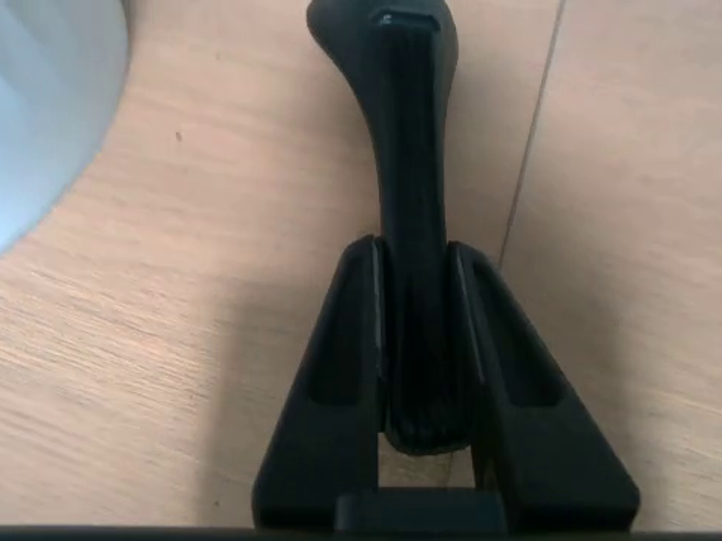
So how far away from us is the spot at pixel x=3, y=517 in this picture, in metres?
0.135
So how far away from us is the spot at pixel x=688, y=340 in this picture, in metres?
0.138
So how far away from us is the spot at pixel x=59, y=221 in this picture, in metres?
0.157
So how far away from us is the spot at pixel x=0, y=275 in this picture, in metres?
0.155
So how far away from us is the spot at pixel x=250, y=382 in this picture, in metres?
0.146
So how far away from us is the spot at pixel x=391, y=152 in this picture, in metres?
0.128
